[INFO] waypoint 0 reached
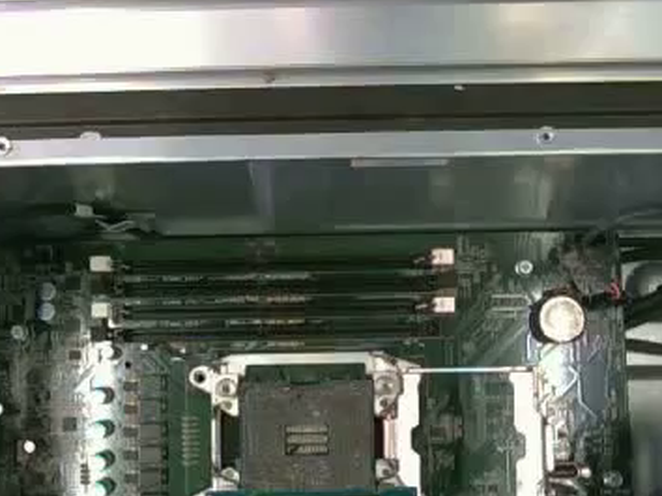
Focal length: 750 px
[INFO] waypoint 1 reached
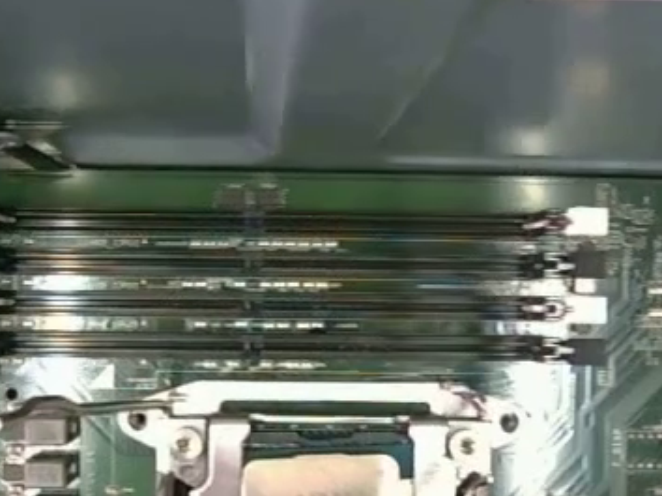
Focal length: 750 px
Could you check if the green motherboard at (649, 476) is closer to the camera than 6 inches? no
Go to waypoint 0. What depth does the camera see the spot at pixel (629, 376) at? 13.8 inches
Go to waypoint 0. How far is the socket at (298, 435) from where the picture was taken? 12.5 inches
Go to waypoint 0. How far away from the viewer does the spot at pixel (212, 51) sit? 7.6 inches
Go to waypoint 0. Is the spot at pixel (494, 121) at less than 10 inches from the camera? yes
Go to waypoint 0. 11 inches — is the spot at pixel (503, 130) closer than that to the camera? yes
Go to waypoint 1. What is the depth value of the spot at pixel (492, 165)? 7.5 inches
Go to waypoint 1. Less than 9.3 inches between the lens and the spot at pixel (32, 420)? yes
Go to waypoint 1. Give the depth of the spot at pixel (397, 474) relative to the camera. 7.0 inches
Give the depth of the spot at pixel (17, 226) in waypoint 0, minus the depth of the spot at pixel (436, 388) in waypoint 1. 4.5 inches
